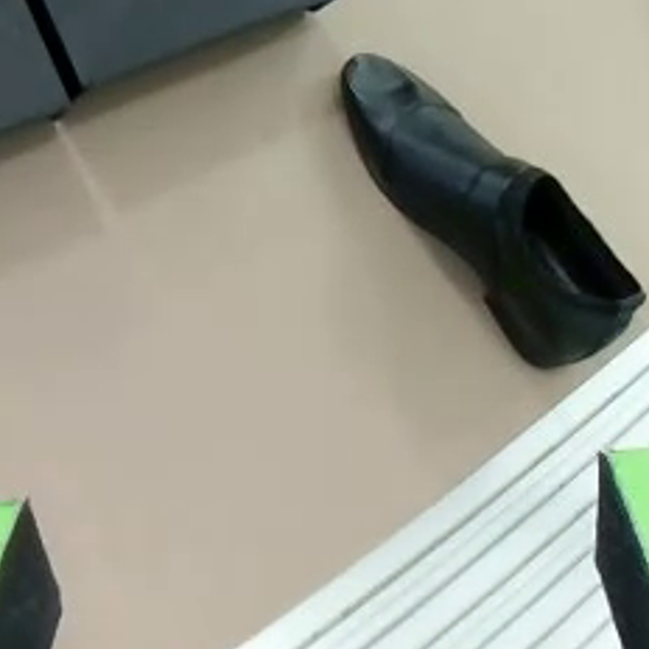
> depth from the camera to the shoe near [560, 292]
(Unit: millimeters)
643
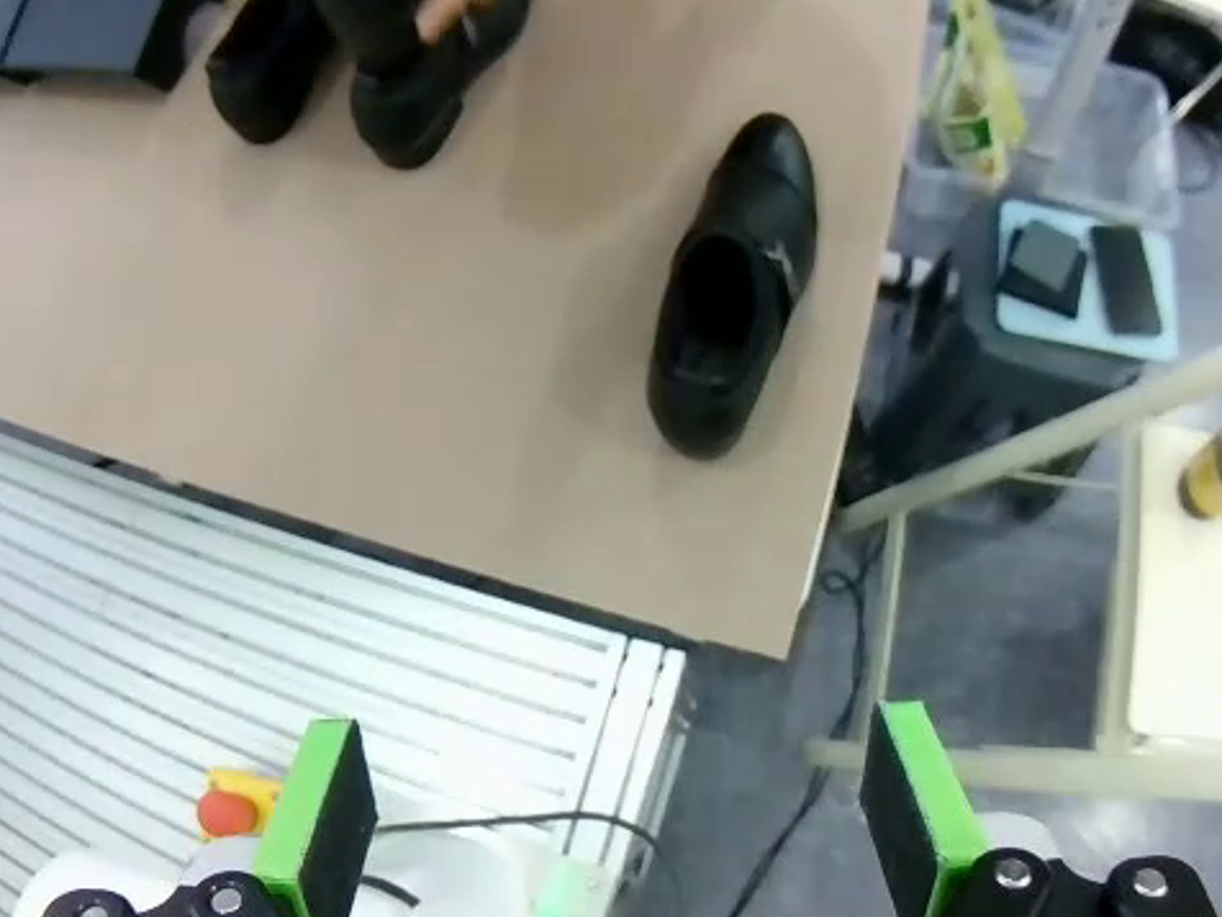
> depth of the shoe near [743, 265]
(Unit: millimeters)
602
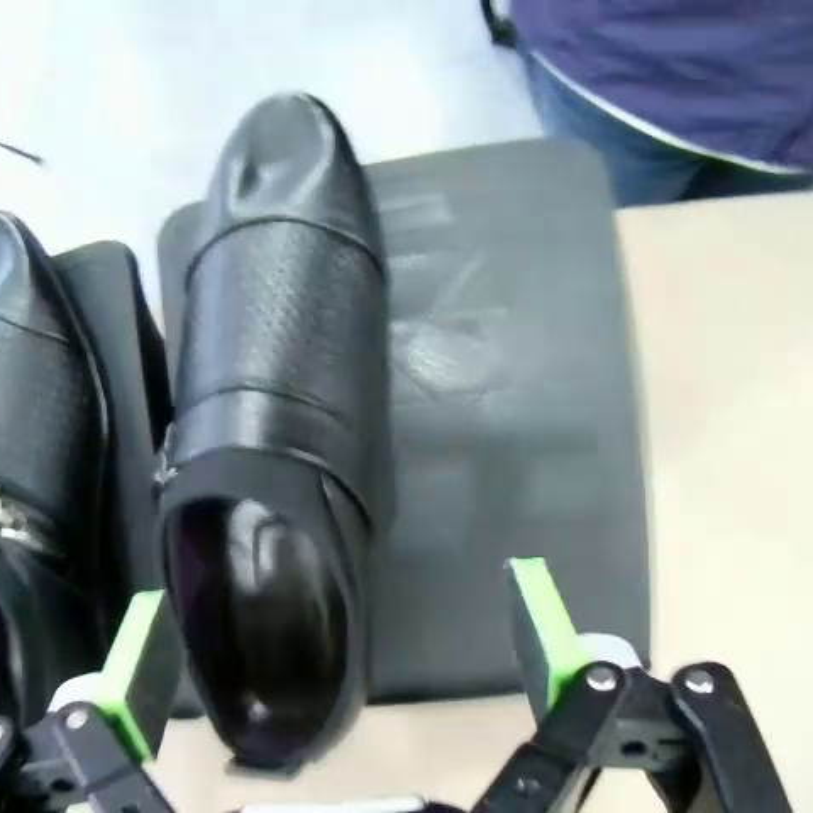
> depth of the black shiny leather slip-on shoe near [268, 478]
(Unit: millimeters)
173
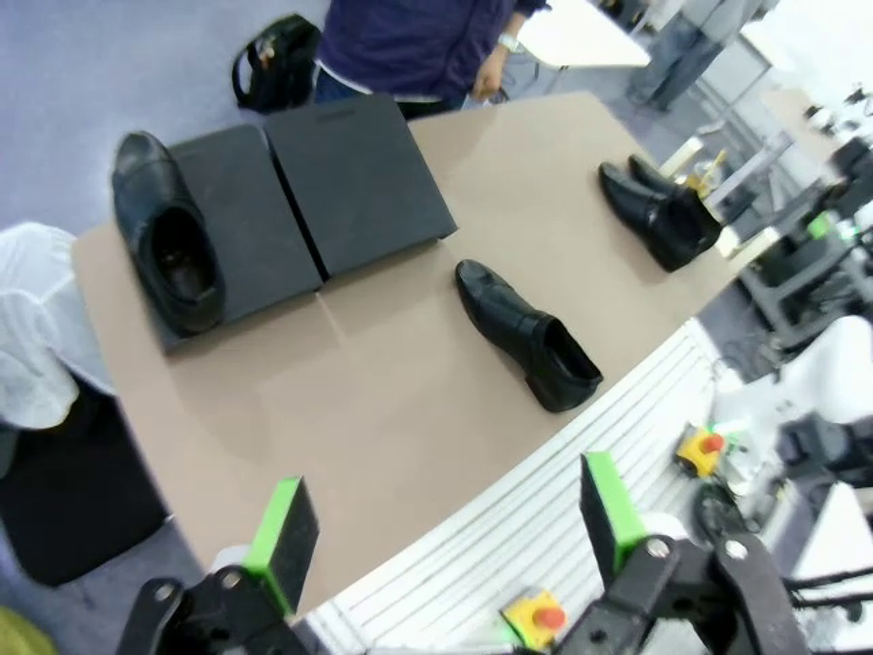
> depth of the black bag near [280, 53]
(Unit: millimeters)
1648
